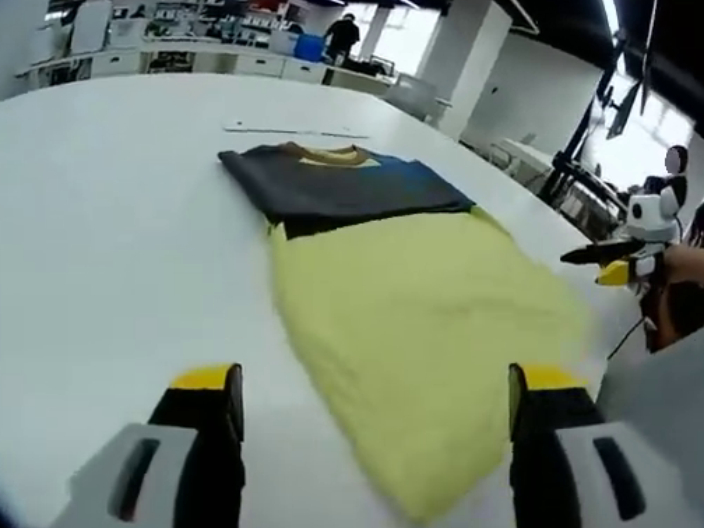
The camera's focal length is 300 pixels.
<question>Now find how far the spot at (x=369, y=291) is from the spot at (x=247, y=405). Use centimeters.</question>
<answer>12.7 centimeters.</answer>
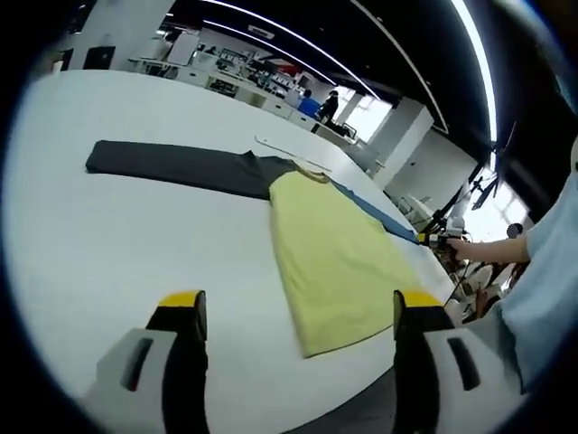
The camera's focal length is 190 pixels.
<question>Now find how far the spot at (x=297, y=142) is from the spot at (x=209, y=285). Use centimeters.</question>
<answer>68.4 centimeters.</answer>
